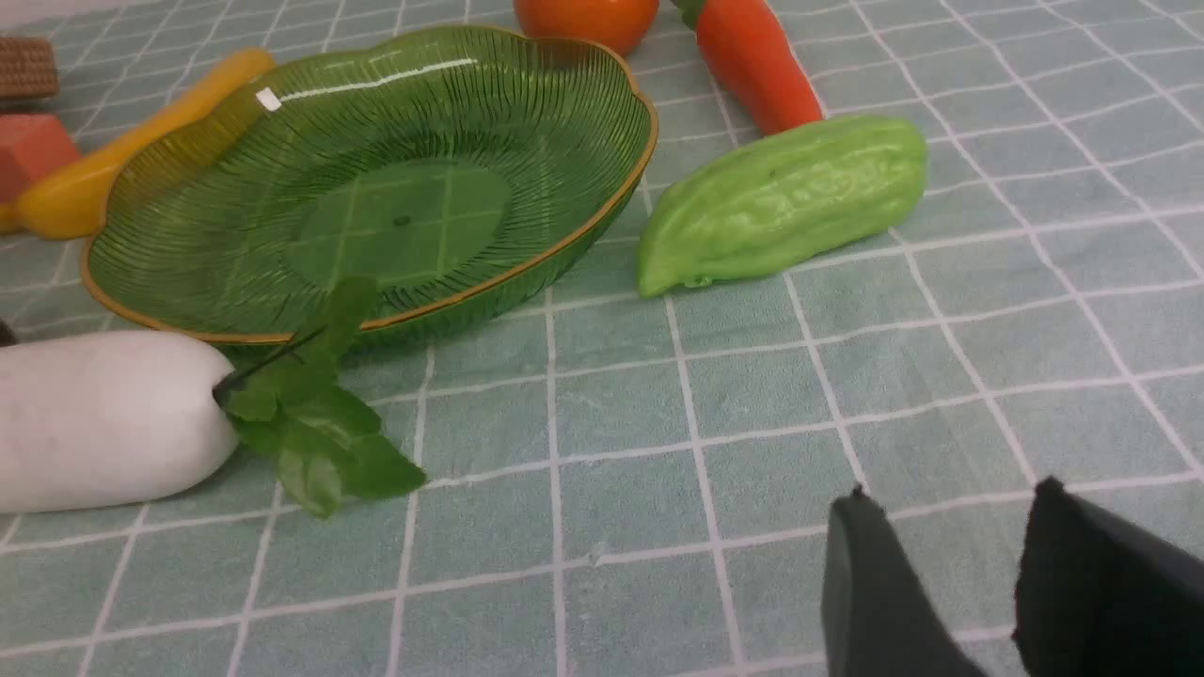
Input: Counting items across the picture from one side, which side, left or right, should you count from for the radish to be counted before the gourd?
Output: left
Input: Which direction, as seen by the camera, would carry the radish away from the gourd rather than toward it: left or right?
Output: left
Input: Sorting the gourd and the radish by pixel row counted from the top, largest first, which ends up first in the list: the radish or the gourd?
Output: the radish
